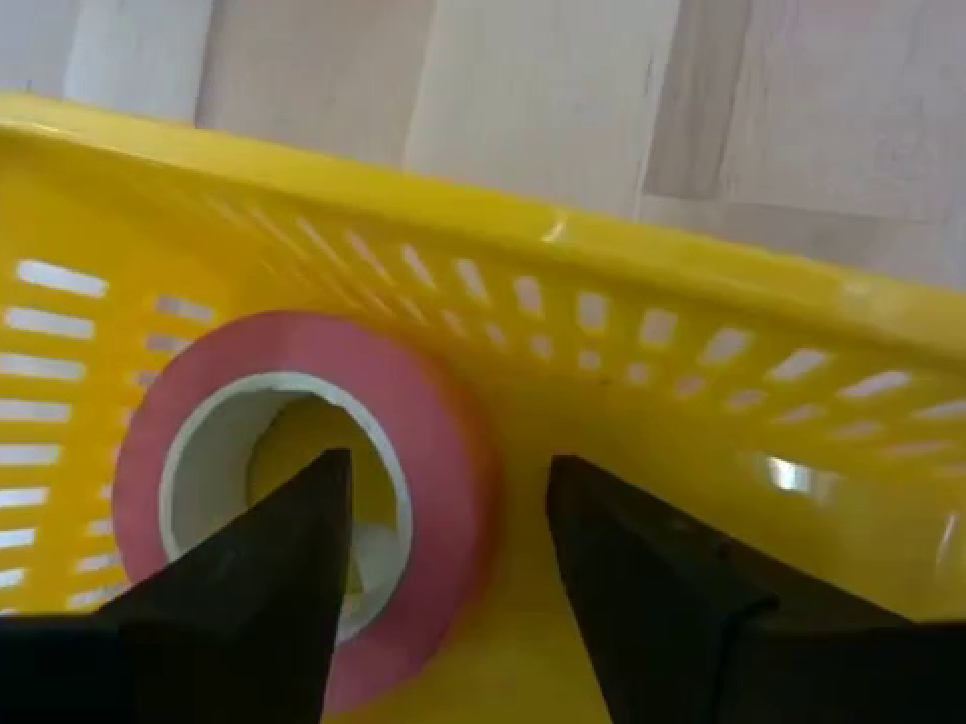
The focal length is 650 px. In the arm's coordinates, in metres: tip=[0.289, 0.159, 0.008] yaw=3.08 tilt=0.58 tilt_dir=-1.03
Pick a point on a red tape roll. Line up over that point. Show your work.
Red tape roll: pixel (274, 358)
Going straight down, the gripper lands at: (453, 480)
Error right in the image ~ -0.022 m
Error up in the image ~ 0.019 m
Image right, in the arm's axes = (cos(yaw), sin(yaw)) = (cos(3.08), sin(3.08)) = (-0.998, 0.062)
Image up, in the arm's axes = (-sin(yaw), cos(yaw)) = (-0.062, -0.998)
Move = error right * image right + error up * image up = -0.022 * (-0.998, 0.062) + 0.019 * (-0.062, -0.998) = (0.021, -0.020) m
Target = tip + move = (0.289, 0.159) + (0.021, -0.020) = (0.310, 0.139) m
Length of the move = sqrt(0.021**2 + (-0.020)**2) = 0.029 m
Lined up before the move (within 0.02 m)? 0.029 >= 0.02, so no
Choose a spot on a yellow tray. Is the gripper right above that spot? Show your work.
Yellow tray: pixel (59, 304)
Going straight down, the gripper lands at: (453, 480)
Error right in the image ~ -0.048 m
Error up in the image ~ 0.025 m
Image right, in the arm's axes = (cos(yaw), sin(yaw)) = (cos(3.08), sin(3.08)) = (-0.998, 0.062)
Image up, in the arm's axes = (-sin(yaw), cos(yaw)) = (-0.062, -0.998)
Move = error right * image right + error up * image up = -0.048 * (-0.998, 0.062) + 0.025 * (-0.062, -0.998) = (0.046, -0.028) m
Target = tip + move = (0.289, 0.159) + (0.046, -0.028) = (0.335, 0.131) m
Length of the move = sqrt(0.046**2 + (-0.028)**2) = 0.054 m
Lined up (within 0.02 m)? 0.054 >= 0.02, so no
